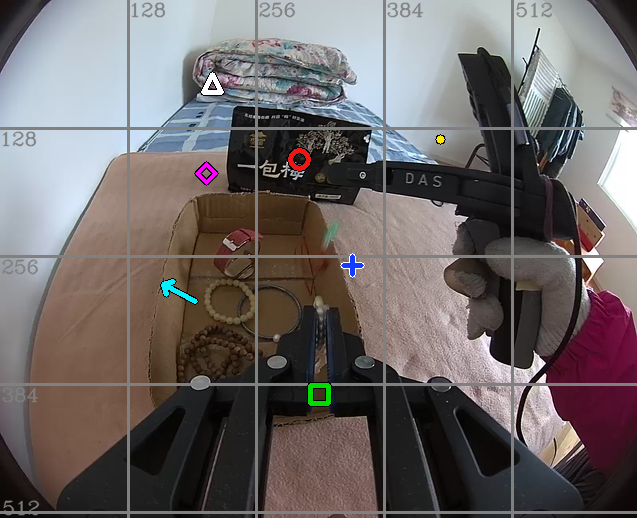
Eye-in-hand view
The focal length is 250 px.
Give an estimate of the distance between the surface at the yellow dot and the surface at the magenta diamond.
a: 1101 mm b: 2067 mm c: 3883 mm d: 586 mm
b
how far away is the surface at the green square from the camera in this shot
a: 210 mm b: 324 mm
a
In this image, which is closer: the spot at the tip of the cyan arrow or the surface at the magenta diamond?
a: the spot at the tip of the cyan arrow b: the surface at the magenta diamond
a
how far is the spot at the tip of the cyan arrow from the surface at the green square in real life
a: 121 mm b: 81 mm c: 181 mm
c
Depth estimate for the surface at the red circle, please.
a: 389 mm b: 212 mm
a
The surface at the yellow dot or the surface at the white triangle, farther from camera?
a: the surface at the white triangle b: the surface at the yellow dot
b
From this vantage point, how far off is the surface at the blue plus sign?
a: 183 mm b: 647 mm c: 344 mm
c
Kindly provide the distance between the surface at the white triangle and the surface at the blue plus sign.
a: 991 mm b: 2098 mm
a
